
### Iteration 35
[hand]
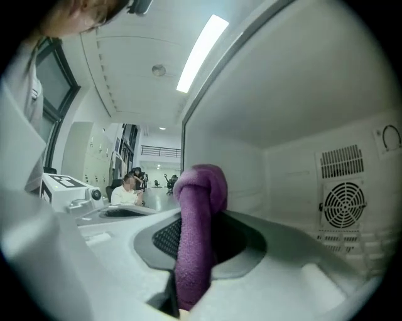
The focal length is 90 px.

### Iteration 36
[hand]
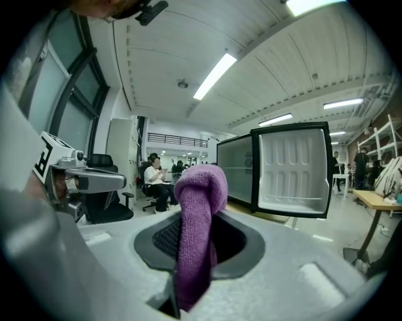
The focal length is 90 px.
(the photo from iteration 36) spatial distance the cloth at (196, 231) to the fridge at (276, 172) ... 48.4 cm
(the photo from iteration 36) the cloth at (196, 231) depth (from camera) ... 6.7 cm
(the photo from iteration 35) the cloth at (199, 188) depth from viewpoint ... 7.9 cm
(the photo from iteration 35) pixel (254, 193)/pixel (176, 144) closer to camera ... pixel (254, 193)
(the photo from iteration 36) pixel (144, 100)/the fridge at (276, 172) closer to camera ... the fridge at (276, 172)
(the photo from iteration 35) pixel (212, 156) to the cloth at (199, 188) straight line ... 7.7 cm
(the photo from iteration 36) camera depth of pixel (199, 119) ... 332.3 cm
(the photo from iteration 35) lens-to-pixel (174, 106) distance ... 207.1 cm
